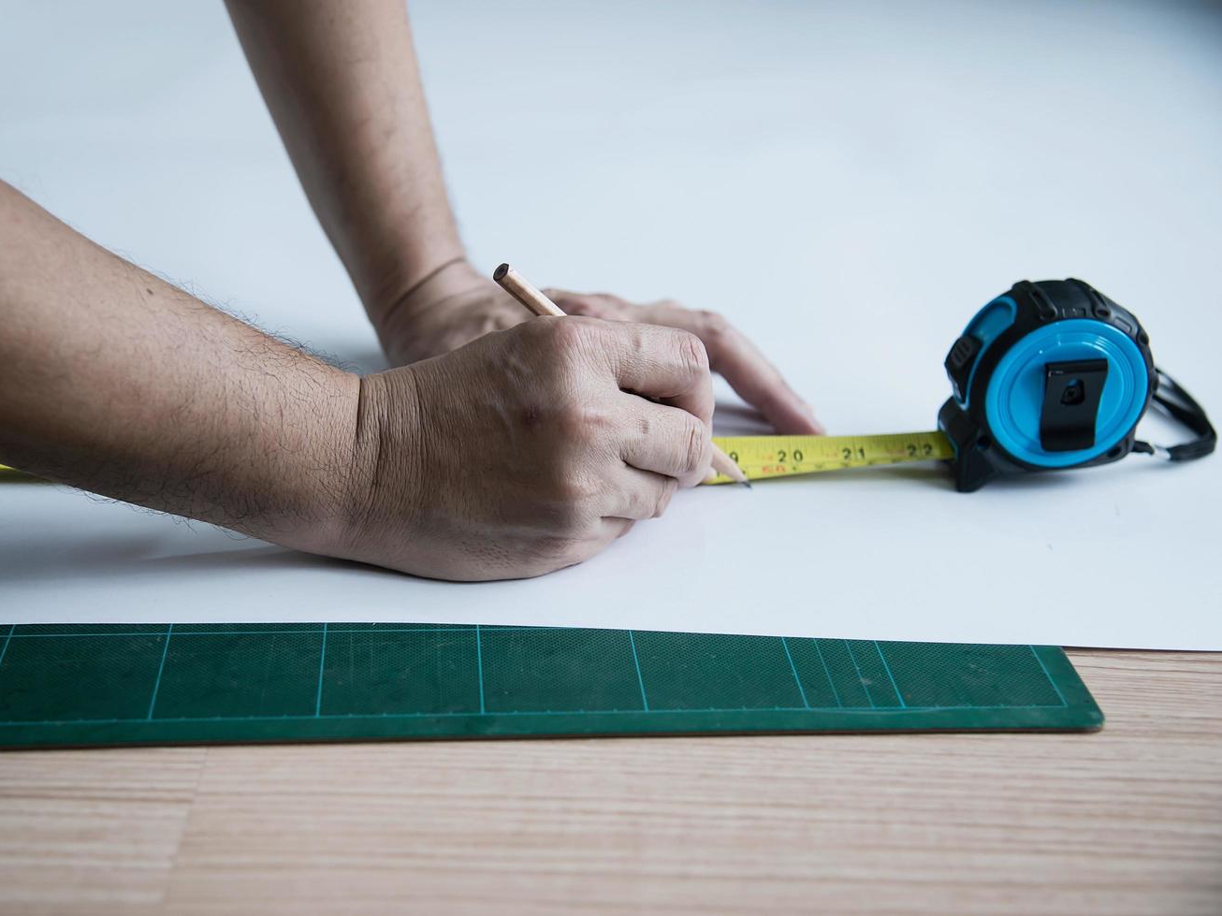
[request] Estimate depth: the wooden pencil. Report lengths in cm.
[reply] Approximately 52.8 centimetres
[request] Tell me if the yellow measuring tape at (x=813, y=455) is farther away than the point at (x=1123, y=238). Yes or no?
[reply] No
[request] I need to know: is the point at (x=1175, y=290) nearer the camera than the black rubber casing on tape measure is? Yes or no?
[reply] No
